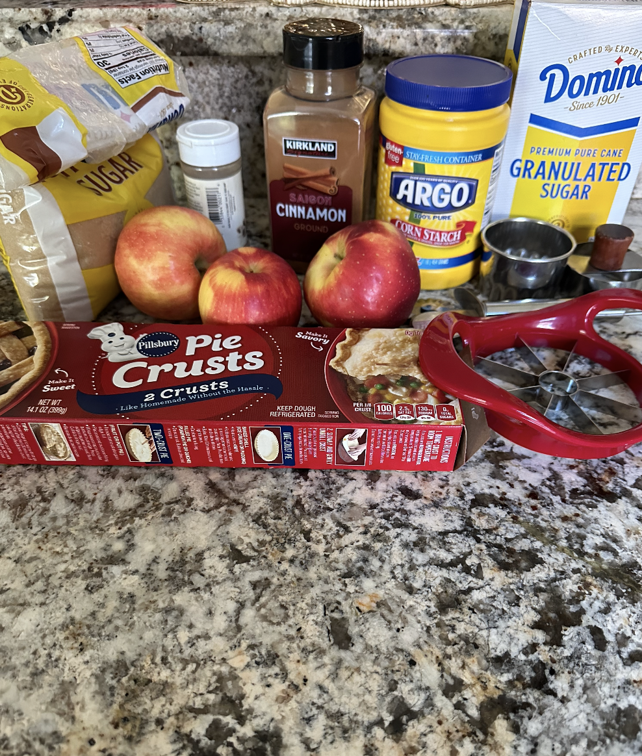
Prompt: Tell me the distance from the viewpoint to the kirkland cinnamon bottle. Reply in plain English.
Response: The camera sees the kirkland cinnamon bottle at a depth of 54.5 cm.

Prompt: From the camera, how far is the argo corn starch container seen at (x=442, y=157)? Reply in plain English.
Response: The camera sees the argo corn starch container seen at (x=442, y=157) at a depth of 52.3 cm.

Prompt: Find the depth of the red apple seen at (x=364, y=278). Reply in plain English.
Response: In this image, the depth of the red apple seen at (x=364, y=278) is roughly 50.3 cm.

Prompt: Of the blue plastic lid and the point at (x=270, y=405), which has the smaller depth? Reply in plain English.
Response: In the comparison between the blue plastic lid and the point at (x=270, y=405), the closer to the camera is the point at (x=270, y=405).

Prompt: How far does the camera sit from the stainless steel measuring cup seen at (x=523, y=258)? Reply in plain English.
Response: The depth of the stainless steel measuring cup seen at (x=523, y=258) is 54.5 cm.

Prompt: Any idea how far the blue plastic lid seen at (x=448, y=82) is from the stainless steel measuring cup seen at (x=523, y=258)? Reply in plain English.
Response: The distance separating the blue plastic lid seen at (x=448, y=82) and the stainless steel measuring cup seen at (x=523, y=258) is roughly 12.3 cm.

